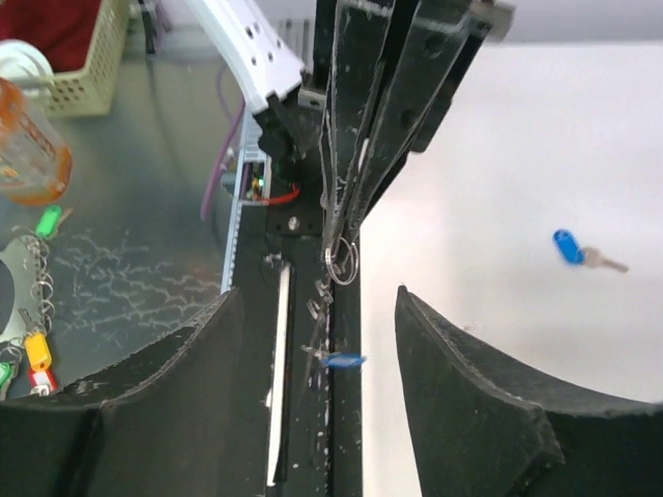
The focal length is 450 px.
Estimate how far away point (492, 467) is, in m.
0.07
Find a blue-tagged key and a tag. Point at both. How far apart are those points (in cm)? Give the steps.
Blue-tagged key: at (570, 251), depth ≈ 53.0 cm
Tag: at (36, 347), depth ≈ 49.8 cm
Difference in the image plane ≈ 62.7 cm
Depth difference = 53.0 - 49.8 = 3.2 cm
Total distance = √(difference in the image plane² + depth difference²) = √(62.7² + 3.2²) = 62.8 cm
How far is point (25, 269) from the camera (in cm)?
54.8
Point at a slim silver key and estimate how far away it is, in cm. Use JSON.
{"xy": [595, 261], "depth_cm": 53.0}
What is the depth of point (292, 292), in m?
0.53
